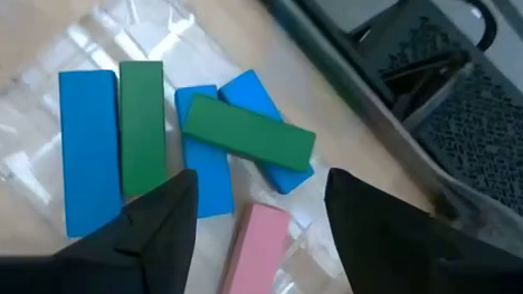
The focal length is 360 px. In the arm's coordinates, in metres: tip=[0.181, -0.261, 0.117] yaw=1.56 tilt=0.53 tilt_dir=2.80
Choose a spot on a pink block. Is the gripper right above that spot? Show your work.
Pink block: pixel (249, 248)
Spot straight below the gripper: (220, 176)
Gap right in the picture: about 0.018 m
Gap up in the picture: about -0.042 m
Picture right, in the arm's axes = (cos(yaw), sin(yaw)) = (cos(1.56), sin(1.56)) = (0.011, 1.000)
Picture up, in the arm's axes = (-sin(yaw), cos(yaw)) = (-1.000, 0.011)
Move = gap right * picture right + gap up * picture up = 0.018 * (0.011, 1.000) + (-0.042) * (-1.000, 0.011) = (0.042, 0.018) m
Goal = tip + move = (0.181, -0.261) + (0.042, 0.018) = (0.223, -0.243) m
Distance to move = sqrt(0.042^2 + 0.018^2) = 0.046 m
Lined up (within 0.02 m)? 0.046 >= 0.02, so no
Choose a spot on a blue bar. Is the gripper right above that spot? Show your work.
Blue bar: pixel (88, 150)
Spot straight below the gripper: (220, 176)
Gap right in the picture: about -0.071 m
Gap up in the picture: about 0.014 m
Picture right, in the arm's axes = (cos(yaw), sin(yaw)) = (cos(1.56), sin(1.56)) = (0.011, 1.000)
Picture up, in the arm's axes = (-sin(yaw), cos(yaw)) = (-1.000, 0.011)
Move = gap right * picture right + gap up * picture up = -0.071 * (0.011, 1.000) + 0.014 * (-1.000, 0.011) = (-0.015, -0.071) m
Goal = tip + move = (0.181, -0.261) + (-0.015, -0.071) = (0.166, -0.332) m
Distance to move = sqrt((-0.015)^2 + (-0.071)^2) = 0.073 m
Lined up (within 0.02 m)? 0.073 >= 0.02, so no
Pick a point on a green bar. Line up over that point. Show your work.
Green bar: pixel (142, 126)
Spot straight below the gripper: (220, 176)
Gap right in the picture: about -0.043 m
Gap up in the picture: about 0.028 m
Picture right, in the arm's axes = (cos(yaw), sin(yaw)) = (cos(1.56), sin(1.56)) = (0.011, 1.000)
Picture up, in the arm's axes = (-sin(yaw), cos(yaw)) = (-1.000, 0.011)
Move = gap right * picture right + gap up * picture up = -0.043 * (0.011, 1.000) + 0.028 * (-1.000, 0.011) = (-0.028, -0.043) m
Goal = tip + move = (0.181, -0.261) + (-0.028, -0.043) = (0.153, -0.304) m
Distance to move = sqrt((-0.028)^2 + (-0.043)^2) = 0.051 m
Lined up to begin with (within 0.02 m)? 0.051 >= 0.02, so no
